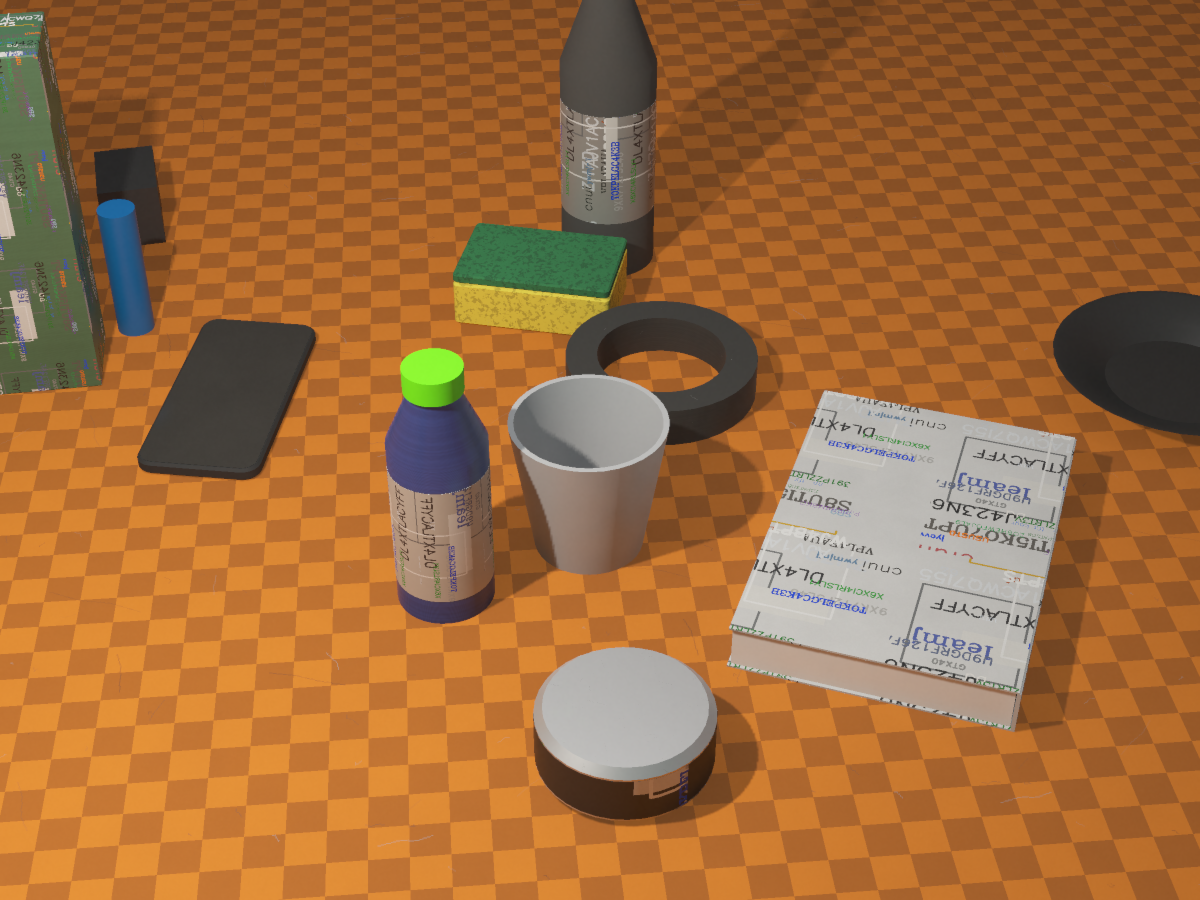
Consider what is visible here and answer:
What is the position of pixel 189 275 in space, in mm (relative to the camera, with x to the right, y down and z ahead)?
(-265, -113, 1229)

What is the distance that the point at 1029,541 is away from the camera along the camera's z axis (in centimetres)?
98.2

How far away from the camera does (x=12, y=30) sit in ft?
3.359

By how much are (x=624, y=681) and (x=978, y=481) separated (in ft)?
0.821

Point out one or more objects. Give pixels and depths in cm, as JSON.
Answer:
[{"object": "cup", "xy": [588, 500], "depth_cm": 95.7}, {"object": "block", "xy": [134, 186], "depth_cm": 123.5}]

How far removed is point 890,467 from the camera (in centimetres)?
103.0

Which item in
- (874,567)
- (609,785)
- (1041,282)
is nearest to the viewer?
(609,785)

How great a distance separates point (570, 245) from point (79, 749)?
1.495ft

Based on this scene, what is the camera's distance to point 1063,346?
1.136 meters

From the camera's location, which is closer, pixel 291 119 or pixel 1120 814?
pixel 1120 814

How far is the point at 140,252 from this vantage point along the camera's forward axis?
3.763ft

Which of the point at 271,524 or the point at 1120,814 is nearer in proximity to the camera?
the point at 1120,814

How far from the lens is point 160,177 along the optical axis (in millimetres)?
1329

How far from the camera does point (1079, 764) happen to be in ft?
2.935

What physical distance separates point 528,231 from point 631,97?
11.1 cm

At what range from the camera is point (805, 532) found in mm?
987

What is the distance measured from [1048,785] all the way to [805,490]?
212 millimetres

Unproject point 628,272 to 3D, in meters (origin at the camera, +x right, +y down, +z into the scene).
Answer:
(0.018, -0.115, 1.229)
